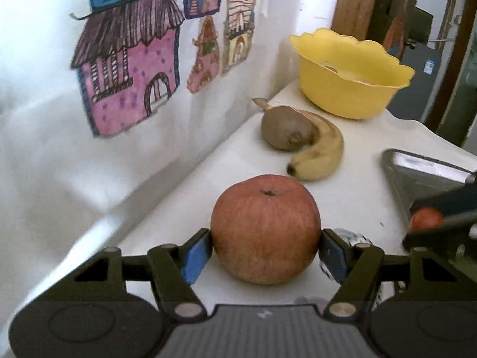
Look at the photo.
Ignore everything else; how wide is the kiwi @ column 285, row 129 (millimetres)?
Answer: 60 mm
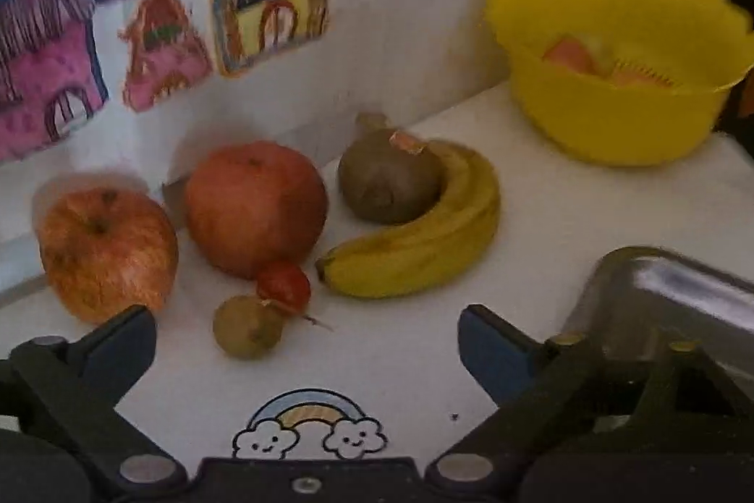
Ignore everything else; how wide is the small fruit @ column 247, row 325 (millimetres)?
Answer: 29 mm
